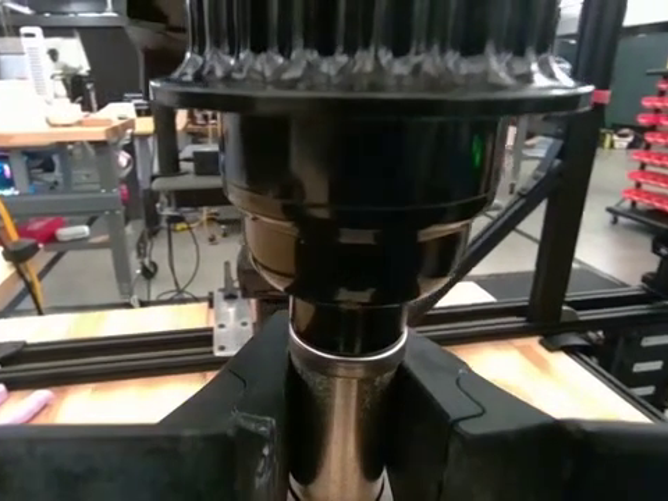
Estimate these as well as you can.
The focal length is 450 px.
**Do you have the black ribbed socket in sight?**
Yes.

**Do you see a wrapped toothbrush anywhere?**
No.

